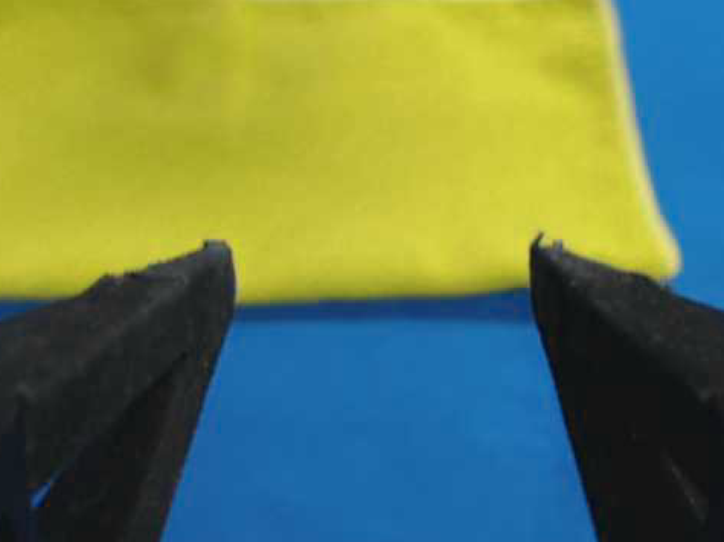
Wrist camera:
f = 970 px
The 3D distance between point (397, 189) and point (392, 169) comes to 8 mm.
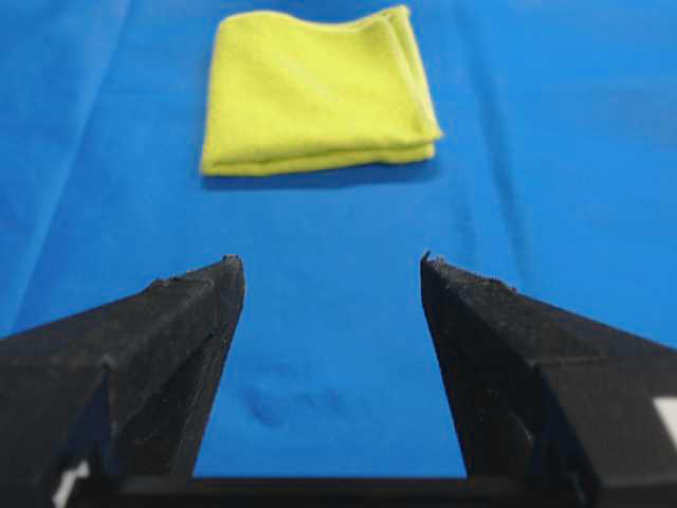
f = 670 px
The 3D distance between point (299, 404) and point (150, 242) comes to 138 mm.
